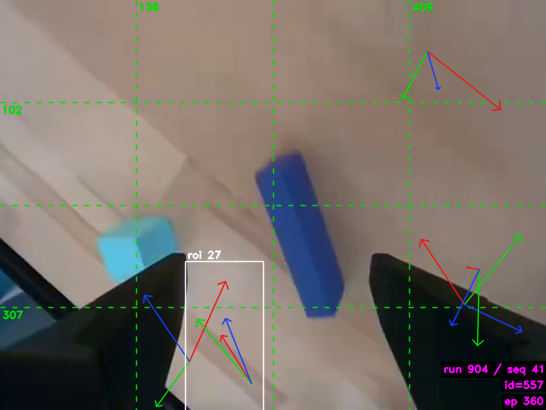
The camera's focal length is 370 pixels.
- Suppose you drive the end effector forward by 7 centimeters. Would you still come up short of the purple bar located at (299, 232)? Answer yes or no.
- No
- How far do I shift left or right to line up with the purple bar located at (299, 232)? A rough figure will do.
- Maybe 1 centimeter to the right.
